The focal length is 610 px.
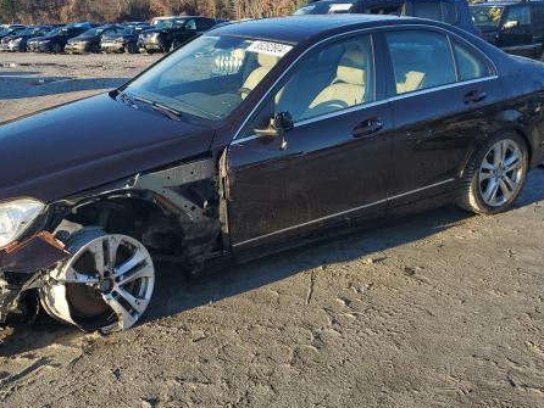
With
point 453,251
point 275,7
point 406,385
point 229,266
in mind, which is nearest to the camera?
point 406,385

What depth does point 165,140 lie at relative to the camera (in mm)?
3538

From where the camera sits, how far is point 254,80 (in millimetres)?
3994

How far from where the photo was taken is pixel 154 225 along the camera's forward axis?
3.57 meters

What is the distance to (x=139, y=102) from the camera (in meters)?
4.26

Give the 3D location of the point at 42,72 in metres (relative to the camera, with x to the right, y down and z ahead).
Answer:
(-7.56, -4.33, 19.35)

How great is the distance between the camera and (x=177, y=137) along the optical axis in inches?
141

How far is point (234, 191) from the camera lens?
3.67 m

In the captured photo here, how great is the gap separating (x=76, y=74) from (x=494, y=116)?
1591 centimetres

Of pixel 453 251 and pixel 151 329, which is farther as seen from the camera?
pixel 453 251

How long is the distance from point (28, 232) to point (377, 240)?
267cm

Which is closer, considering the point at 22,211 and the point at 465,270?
the point at 22,211

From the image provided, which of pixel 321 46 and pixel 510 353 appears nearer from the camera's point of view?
pixel 510 353

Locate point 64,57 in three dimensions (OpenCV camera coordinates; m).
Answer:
(-9.73, -6.84, 27.54)

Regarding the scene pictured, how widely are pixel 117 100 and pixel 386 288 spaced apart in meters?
2.34

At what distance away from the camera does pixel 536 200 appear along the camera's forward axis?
568cm

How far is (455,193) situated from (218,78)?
6.95 ft

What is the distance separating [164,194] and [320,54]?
1.53 m

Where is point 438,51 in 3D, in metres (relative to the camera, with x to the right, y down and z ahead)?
(1.31, -1.20, 4.78)

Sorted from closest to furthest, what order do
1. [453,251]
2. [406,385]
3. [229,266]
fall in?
[406,385] → [229,266] → [453,251]

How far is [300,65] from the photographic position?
402 centimetres

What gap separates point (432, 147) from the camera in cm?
460

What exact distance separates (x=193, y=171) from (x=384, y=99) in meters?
1.58
